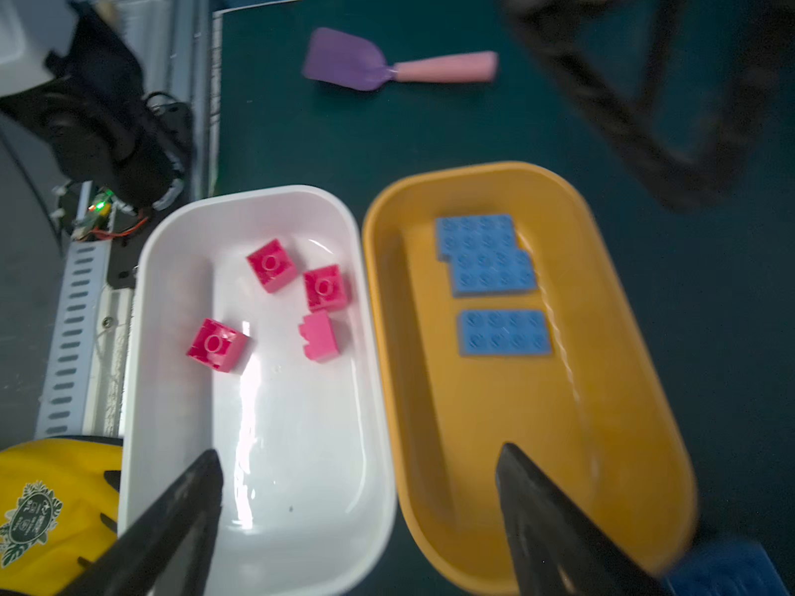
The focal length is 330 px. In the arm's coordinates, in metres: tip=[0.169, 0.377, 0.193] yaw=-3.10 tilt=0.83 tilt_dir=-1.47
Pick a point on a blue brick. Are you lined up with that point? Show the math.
Blue brick: at (494, 331)
Going straight down, the gripper lands at: (362, 432)
Error right in the image ≈ 0.104 m
Error up in the image ≈ 0.068 m
Image right, in the arm's axes = (cos(yaw), sin(yaw)) = (cos(-3.10), sin(-3.10)) = (-0.999, -0.042)
Image up, in the arm's axes = (-sin(yaw), cos(yaw)) = (0.042, -0.999)
Move = error right × image right + error up × image up = 0.104 × (-0.999, -0.042) + 0.068 × (0.042, -0.999) = (-0.101, -0.072) m
Goal = tip + move = (0.169, 0.377) + (-0.101, -0.072) = (0.068, 0.305) m
Distance to move = √((-0.101)² + (-0.072)²) = 0.124 m
Lined up (within 0.02 m)? 0.124 ≥ 0.02, so no
